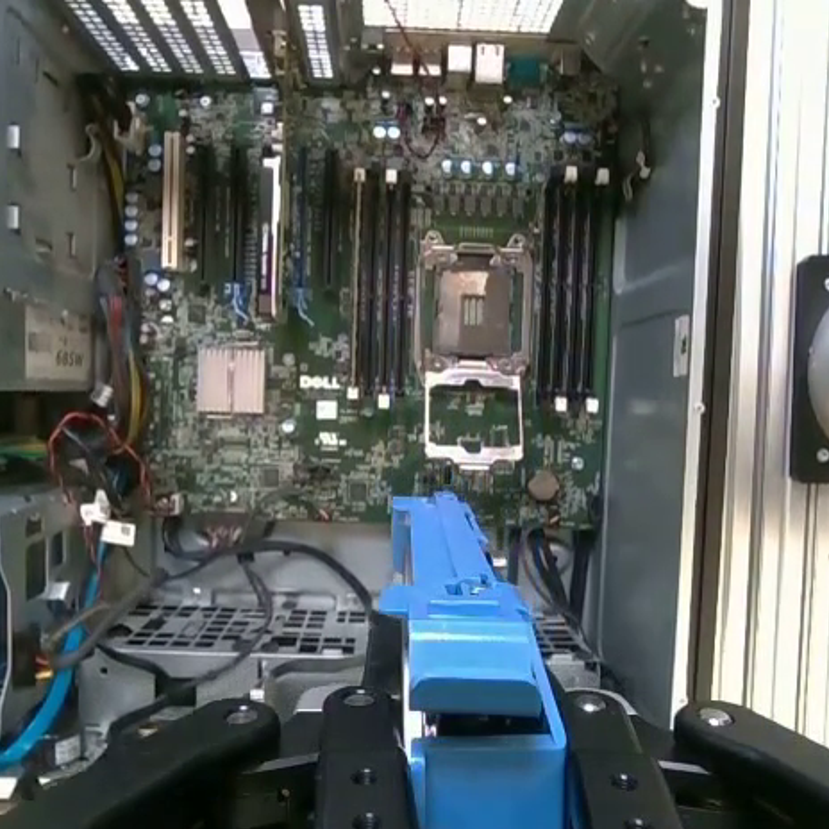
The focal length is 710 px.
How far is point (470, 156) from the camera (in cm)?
46.3
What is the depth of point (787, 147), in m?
0.490
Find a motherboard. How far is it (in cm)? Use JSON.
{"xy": [376, 263], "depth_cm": 46.5}
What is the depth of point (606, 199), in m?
0.465
